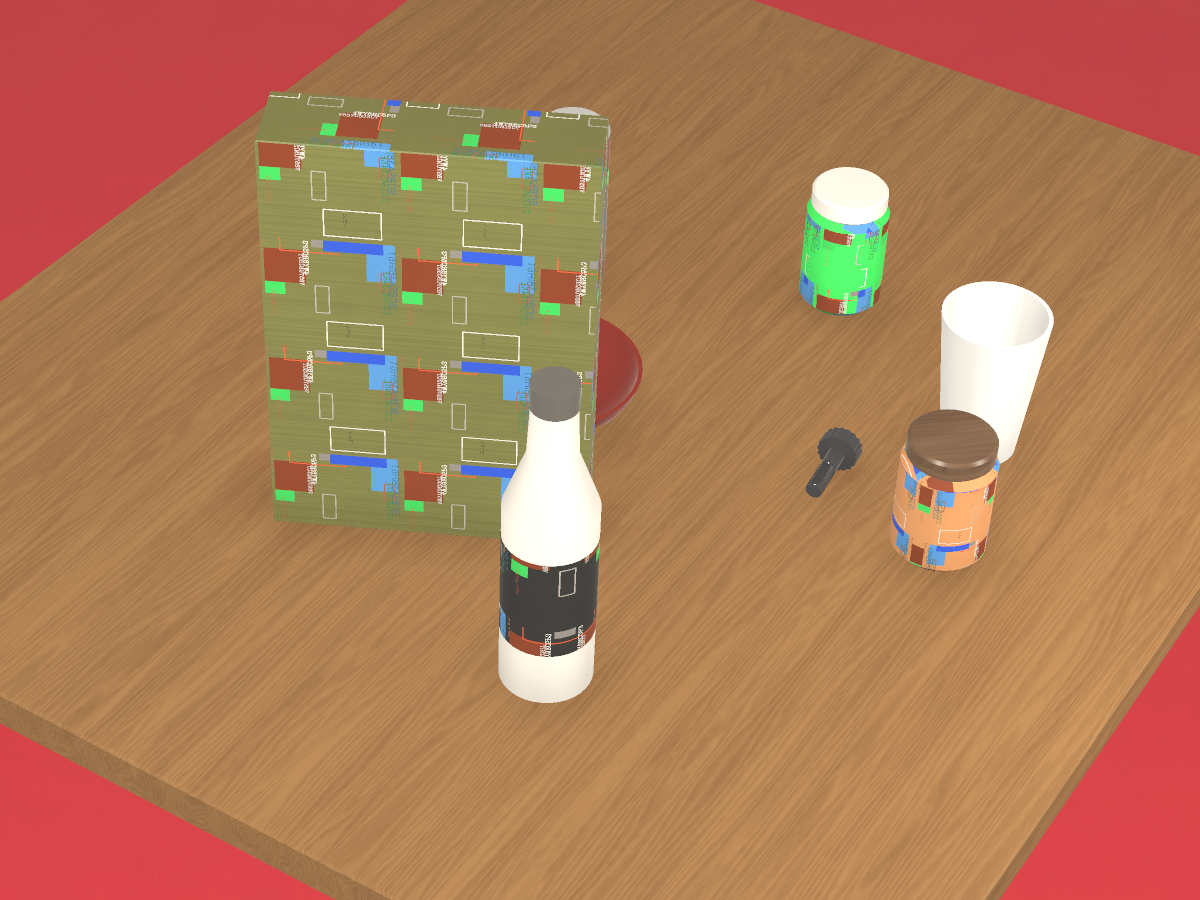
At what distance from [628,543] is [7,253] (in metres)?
1.806

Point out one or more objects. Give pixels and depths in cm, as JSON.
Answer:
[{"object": "box", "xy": [421, 300], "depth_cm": 173.0}, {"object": "bottle", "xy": [549, 551], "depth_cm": 165.7}]

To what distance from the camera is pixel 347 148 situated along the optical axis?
1662mm

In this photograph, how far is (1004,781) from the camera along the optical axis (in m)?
1.701

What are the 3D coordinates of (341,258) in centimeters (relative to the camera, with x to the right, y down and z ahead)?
(-15.8, -11.7, 171.4)

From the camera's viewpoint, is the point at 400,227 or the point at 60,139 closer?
the point at 400,227

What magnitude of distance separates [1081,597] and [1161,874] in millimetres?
1008

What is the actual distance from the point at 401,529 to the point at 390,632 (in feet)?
0.316

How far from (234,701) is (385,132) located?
1.190 ft

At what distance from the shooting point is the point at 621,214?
7.026 feet

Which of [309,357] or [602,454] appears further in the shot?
[602,454]

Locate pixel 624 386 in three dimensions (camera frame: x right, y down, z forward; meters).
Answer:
(0.017, -0.044, 1.953)

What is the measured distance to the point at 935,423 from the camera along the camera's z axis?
1.813 meters

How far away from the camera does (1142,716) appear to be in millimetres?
2922

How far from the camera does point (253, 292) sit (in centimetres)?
204.9

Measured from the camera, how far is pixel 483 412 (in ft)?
5.852

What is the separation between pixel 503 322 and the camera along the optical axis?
1736 mm

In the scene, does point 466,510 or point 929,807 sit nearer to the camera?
point 929,807
